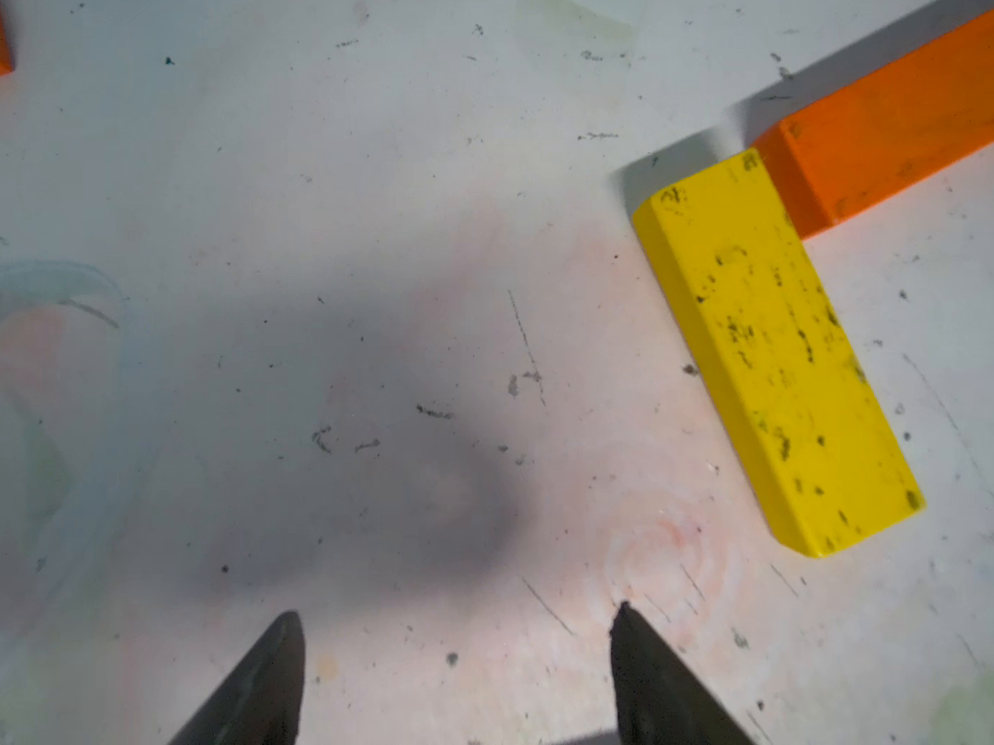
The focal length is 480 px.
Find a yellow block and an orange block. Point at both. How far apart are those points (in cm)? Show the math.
Yellow block: pixel (811, 434), depth: about 11.7 cm
Orange block: pixel (859, 145), depth: about 12.1 cm
Difference across the image: about 6.9 cm
Depth difference = 12.1 - 11.7 = 0.4 cm
Total distance = sqrt(difference across the image^2 + depth difference^2) = sqrt(6.9^2 + 0.4^2) = 6.9 cm
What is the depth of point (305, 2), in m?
0.14
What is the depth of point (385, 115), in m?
0.14
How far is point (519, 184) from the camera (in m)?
0.13
